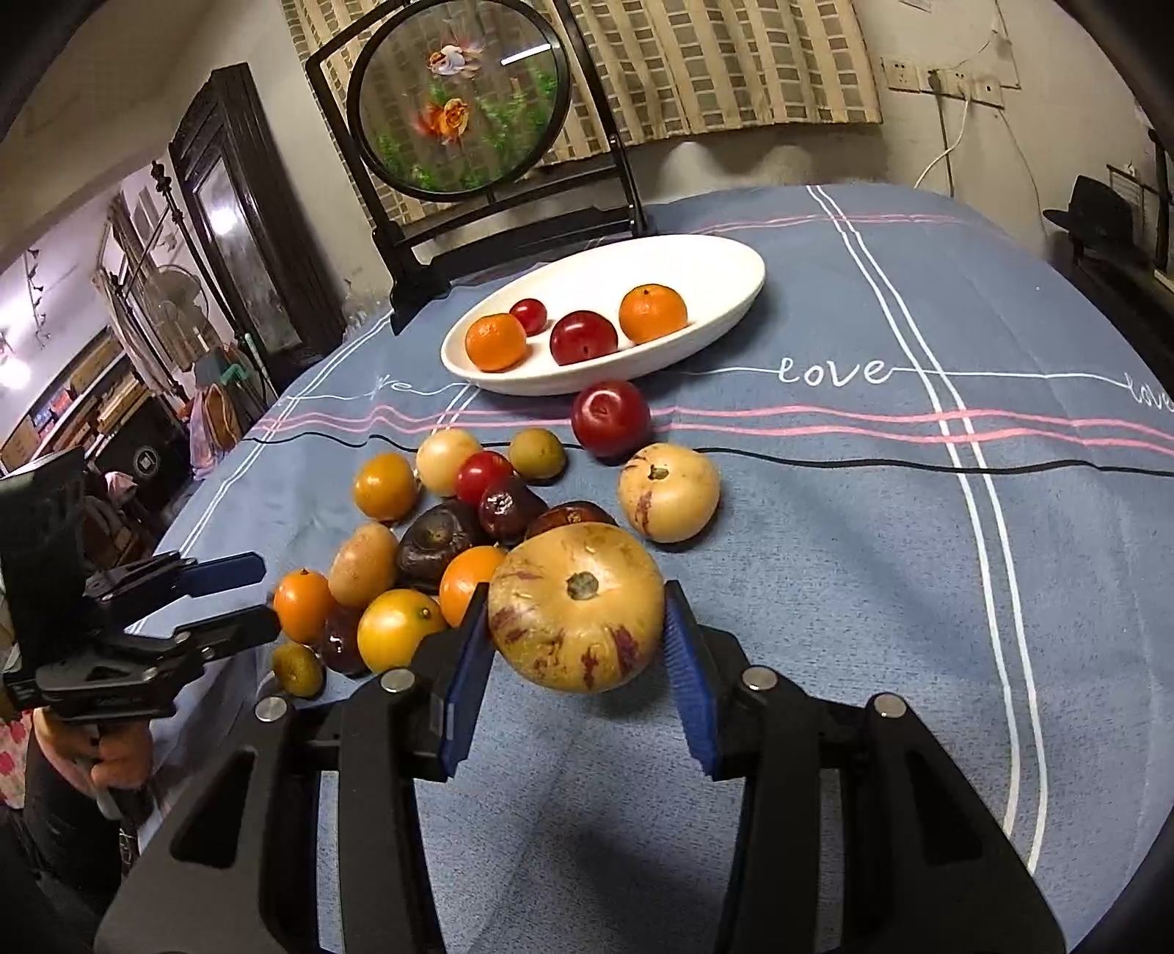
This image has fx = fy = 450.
Determine the physical width of the speckled tan fruit. In cm, please.
about 4.3 cm
Which one is deeper in the image, the blue tablecloth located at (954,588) or the white dish?
the white dish
What's the camera's distance to the speckled tan fruit in cm?
about 10.2 cm
